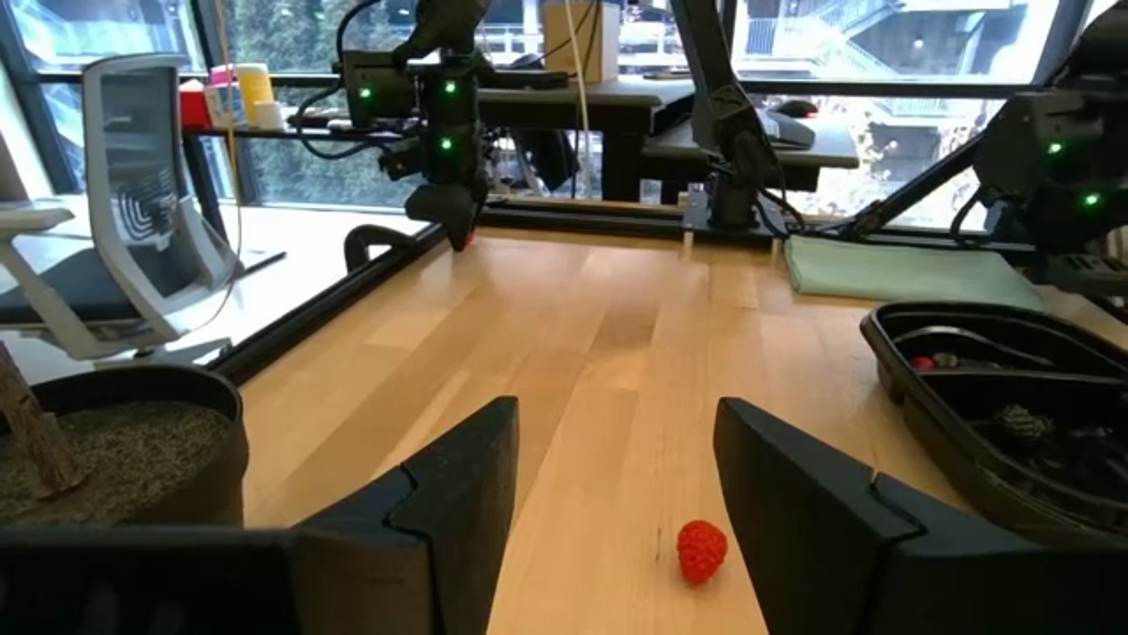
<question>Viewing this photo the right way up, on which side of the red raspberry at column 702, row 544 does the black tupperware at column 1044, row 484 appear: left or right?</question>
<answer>right</answer>
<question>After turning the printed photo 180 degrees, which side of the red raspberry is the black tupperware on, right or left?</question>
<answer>left</answer>
